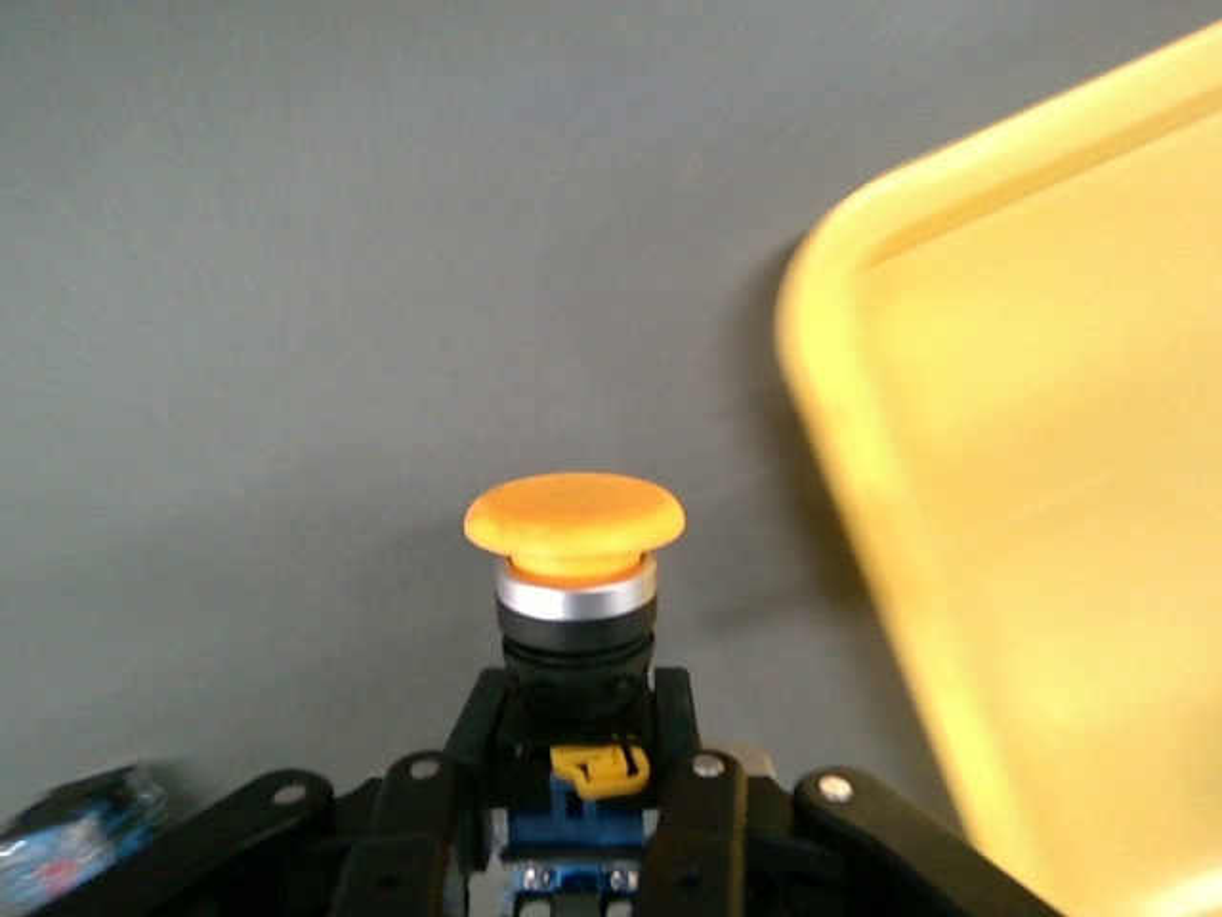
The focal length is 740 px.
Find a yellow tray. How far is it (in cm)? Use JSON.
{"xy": [999, 323], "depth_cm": 23.0}
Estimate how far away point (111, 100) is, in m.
0.214
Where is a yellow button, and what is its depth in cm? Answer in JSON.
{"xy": [579, 526], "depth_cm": 12.8}
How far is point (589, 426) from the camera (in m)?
0.242
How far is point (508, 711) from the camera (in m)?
0.138
